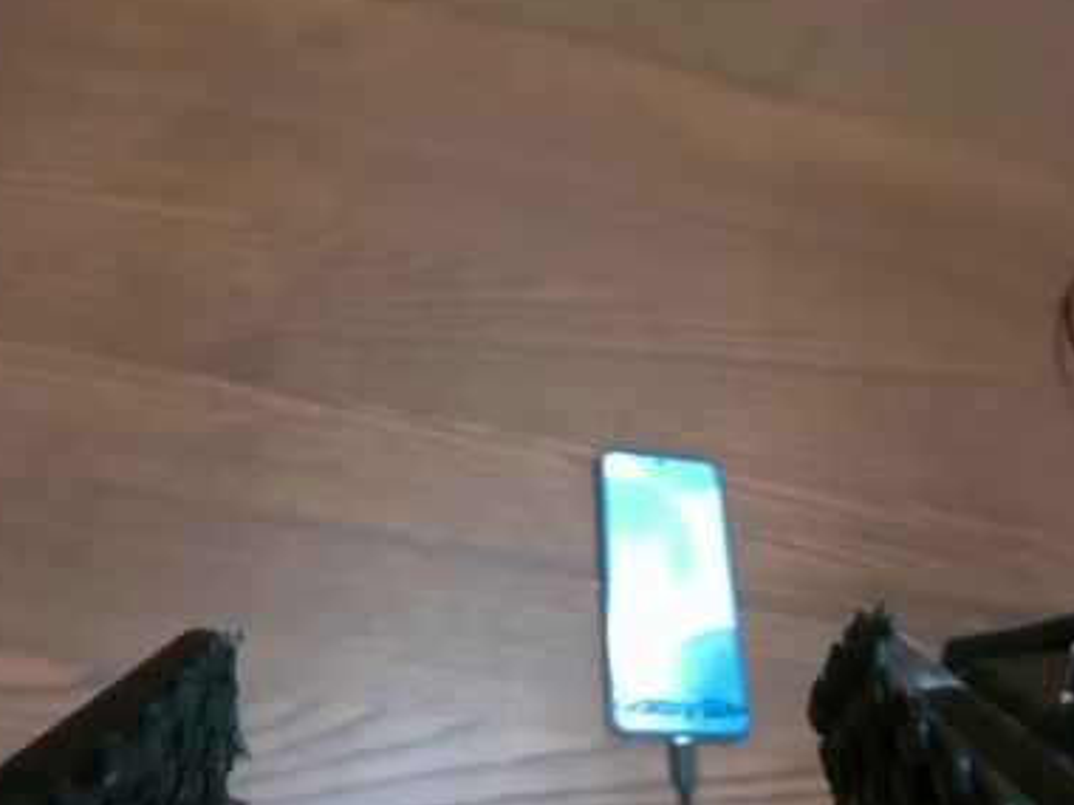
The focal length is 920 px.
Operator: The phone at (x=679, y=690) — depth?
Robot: 0.476 m
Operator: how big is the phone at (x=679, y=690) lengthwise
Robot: 0.157 m
